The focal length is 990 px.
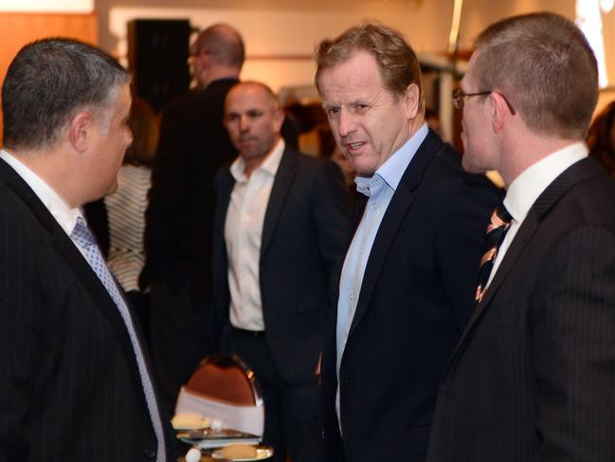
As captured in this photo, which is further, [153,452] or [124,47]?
[124,47]

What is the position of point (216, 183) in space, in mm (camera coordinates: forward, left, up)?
(4176, 385, 201)

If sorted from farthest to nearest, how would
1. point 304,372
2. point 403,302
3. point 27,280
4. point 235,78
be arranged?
point 235,78 > point 304,372 > point 403,302 > point 27,280

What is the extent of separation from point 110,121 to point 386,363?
0.84 metres

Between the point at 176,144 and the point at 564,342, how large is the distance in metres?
3.16

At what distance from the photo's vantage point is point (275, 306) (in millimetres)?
3779

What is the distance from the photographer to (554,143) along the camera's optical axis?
1.73 m

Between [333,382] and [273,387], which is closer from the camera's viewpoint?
[333,382]

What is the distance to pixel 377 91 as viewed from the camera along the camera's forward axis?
2383mm

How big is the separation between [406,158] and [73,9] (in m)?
6.67

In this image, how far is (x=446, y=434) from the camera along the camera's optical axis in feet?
5.85

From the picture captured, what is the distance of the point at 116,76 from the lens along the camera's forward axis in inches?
76.2

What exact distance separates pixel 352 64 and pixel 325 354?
0.72m

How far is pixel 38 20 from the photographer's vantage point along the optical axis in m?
7.97

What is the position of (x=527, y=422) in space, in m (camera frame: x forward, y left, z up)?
(1.65, -0.37, -0.32)

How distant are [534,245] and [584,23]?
479cm

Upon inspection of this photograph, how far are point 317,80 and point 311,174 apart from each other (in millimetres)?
1436

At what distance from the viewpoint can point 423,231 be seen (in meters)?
2.27

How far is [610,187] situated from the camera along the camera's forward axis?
1701mm

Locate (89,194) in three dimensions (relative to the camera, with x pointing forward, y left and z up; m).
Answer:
(1.95, 0.43, 0.07)

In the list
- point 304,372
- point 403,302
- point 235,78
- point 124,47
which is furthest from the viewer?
point 124,47

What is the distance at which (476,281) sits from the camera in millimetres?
2213

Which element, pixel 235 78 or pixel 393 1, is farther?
pixel 393 1
